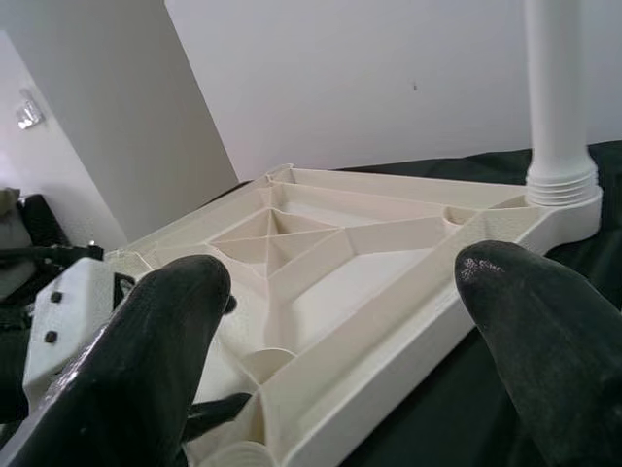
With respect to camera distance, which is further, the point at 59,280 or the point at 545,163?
the point at 545,163

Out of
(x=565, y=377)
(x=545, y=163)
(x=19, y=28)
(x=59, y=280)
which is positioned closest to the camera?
(x=565, y=377)

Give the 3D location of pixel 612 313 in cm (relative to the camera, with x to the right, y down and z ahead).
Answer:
(4.8, 1.4, 6.2)

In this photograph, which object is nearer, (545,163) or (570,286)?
(570,286)

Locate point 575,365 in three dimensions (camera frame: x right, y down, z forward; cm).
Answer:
(4.1, 2.1, 6.1)

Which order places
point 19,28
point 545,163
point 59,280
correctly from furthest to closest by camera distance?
1. point 19,28
2. point 545,163
3. point 59,280

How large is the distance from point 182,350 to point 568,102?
1.006 ft

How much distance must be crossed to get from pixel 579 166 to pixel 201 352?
0.301 metres

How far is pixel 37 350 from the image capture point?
165 millimetres

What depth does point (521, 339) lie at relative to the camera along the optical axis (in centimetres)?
7.5

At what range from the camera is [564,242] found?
298mm

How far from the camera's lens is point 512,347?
0.257ft

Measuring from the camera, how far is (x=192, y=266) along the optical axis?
8.7 centimetres

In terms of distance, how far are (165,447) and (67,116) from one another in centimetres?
106.4

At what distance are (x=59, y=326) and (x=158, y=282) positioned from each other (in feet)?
0.418

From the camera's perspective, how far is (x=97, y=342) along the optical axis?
0.063 m

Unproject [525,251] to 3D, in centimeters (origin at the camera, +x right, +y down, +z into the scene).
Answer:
(4.5, 0.5, 8.2)

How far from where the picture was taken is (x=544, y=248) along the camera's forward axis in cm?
28.7

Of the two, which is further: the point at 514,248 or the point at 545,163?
the point at 545,163

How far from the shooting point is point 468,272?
0.093m

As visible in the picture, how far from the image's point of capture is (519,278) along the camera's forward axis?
0.074m

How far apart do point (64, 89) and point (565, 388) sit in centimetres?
111.0

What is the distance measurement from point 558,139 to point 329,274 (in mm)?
205
